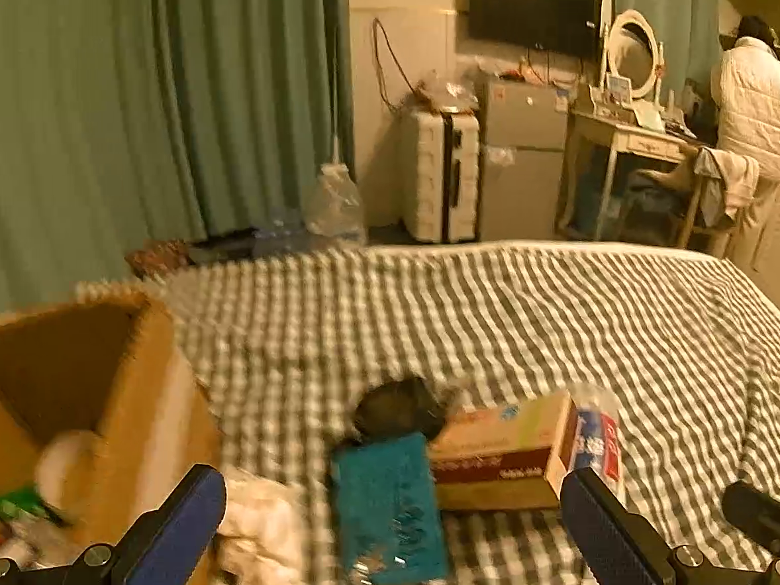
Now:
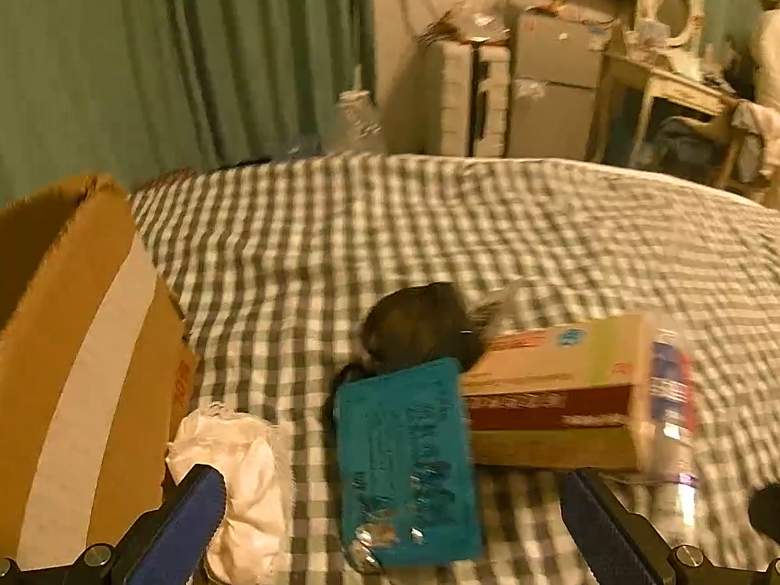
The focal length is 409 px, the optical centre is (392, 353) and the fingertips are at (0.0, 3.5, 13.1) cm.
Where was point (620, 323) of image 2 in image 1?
[546, 400]
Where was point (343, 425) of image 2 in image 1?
[339, 484]
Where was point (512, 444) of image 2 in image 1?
[468, 494]
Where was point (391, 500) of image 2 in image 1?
[379, 537]
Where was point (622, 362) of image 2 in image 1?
[545, 431]
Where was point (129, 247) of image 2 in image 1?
[171, 350]
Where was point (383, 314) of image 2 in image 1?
[368, 401]
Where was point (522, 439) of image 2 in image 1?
[474, 490]
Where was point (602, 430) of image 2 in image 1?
[532, 480]
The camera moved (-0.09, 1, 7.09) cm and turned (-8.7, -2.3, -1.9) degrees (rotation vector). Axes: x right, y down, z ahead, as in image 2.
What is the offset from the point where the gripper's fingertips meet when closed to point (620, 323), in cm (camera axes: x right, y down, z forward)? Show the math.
In image 1: (546, 400)
Lens distortion: too large to triangulate
Depth ~ 17.4 cm
Right of the camera ~ 10.9 cm
Down from the camera ~ -1.4 cm
Offset = (right, down, depth) - fingertips = (10.9, -1.4, 17.4) - (0.0, 3.5, 13.1) = (10.9, -4.9, 4.3) cm
Would the fingertips close on that exact spot? no
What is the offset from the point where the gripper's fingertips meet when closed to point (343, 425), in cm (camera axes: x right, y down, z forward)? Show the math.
In image 1: (339, 484)
Lens distortion: too large to triangulate
Depth ~ 21.0 cm
Right of the camera = (x - centre x) * depth / focal length = (343 - 392) * 21.0 / 409 = -2.5 cm
Down from the camera = (y - centre y) * depth / focal length = (425 - 353) * 21.0 / 409 = 3.7 cm
Offset = (right, down, depth) - fingertips = (-2.5, 3.7, 21.0) - (0.0, 3.5, 13.1) = (-2.5, 0.2, 7.9) cm
Would the fingertips close on that exact spot? no
